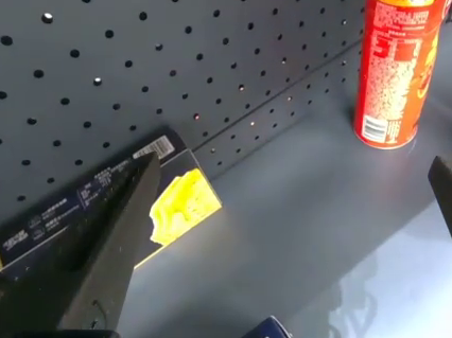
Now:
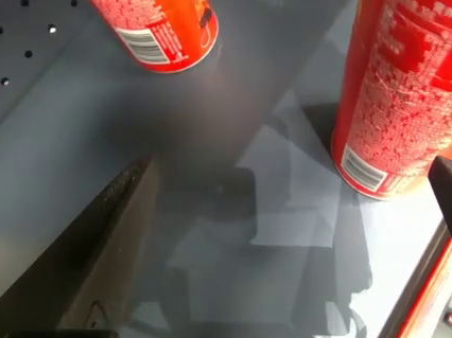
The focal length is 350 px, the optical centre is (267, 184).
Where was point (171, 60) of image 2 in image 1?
[385, 141]
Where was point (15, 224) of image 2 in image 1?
[258, 211]
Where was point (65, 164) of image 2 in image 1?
[297, 185]
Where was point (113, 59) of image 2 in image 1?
[340, 130]
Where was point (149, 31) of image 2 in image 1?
[386, 122]
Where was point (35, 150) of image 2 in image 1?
[279, 171]
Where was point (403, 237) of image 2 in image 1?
out of view
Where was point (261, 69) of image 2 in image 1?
hidden
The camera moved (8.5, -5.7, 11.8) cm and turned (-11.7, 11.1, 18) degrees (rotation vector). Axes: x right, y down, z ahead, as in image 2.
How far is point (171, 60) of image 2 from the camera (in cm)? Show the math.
Same point in image 1: (385, 141)
Lens distortion: small
With the camera's turn undone = (385, 141) rotated by (11.7, -11.1, -18) degrees = (288, 45)
Shift in x = 288 - 171 = 117 px
Pixels from centre = 288 - 267 = 21 px
Depth = (focal length * move right - pixels from centre * move ahead) / shift = (350 * 8.5 - 21 * 11.8) / 117 = (2975 - 247.8) / 117 = 2727.2 / 117 = 23.3 cm
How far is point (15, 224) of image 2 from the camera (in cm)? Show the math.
Same point in image 1: (258, 211)
Lens distortion: small
With the camera's turn undone = (258, 211) rotated by (11.7, -11.1, -18) degrees = (187, 152)
Shift in x = 187 - 15 = 172 px
Pixels from centre = 187 - 267 = -80 px
Depth = (focal length * move right - pixels from centre * move ahead) / shift = (350 * 8.5 - (-80) * 11.8) / 172 = (2975 - (-944)) / 172 = 3919 / 172 = 22.8 cm
